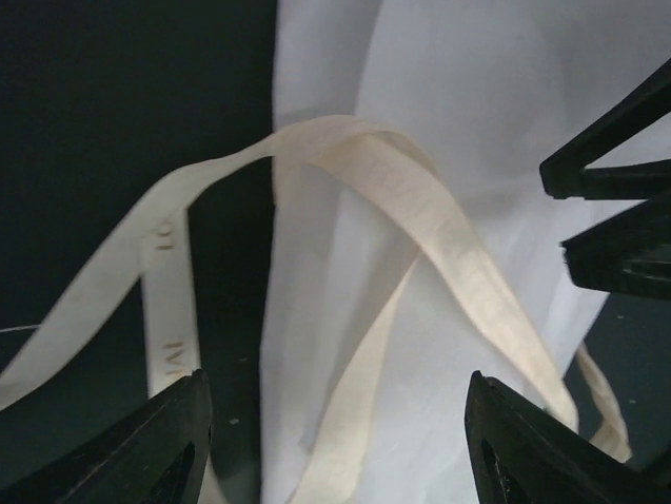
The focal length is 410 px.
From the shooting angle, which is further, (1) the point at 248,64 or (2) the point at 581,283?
(1) the point at 248,64

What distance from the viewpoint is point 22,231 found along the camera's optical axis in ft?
0.675

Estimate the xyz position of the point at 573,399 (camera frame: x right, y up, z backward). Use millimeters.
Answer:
(160, -99, -272)

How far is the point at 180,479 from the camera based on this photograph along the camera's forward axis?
8.1cm

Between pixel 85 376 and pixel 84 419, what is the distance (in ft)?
0.063

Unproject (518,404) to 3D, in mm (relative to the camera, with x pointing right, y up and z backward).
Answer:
(33, -28, -74)

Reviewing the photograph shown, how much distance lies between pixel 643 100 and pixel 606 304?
0.694 feet

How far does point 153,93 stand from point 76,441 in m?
0.191

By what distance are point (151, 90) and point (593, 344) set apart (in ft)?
1.113

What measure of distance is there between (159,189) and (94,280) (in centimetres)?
5.9

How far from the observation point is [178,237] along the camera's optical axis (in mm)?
225

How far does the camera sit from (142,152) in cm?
23.4

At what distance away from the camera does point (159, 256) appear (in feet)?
0.721

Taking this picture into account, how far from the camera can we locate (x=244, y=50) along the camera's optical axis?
0.886 ft

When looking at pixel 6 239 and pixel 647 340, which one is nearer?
pixel 6 239

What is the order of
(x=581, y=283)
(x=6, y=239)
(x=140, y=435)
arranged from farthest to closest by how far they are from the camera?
(x=6, y=239) > (x=581, y=283) > (x=140, y=435)

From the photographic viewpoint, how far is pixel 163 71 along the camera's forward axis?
25.0cm

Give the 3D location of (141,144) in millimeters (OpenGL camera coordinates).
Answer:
(-111, 61, -234)

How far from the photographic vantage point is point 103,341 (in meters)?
0.204

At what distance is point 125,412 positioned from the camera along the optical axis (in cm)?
19.8

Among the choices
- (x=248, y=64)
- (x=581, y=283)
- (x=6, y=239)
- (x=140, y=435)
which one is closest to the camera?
(x=140, y=435)

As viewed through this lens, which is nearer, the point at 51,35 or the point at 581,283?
the point at 581,283
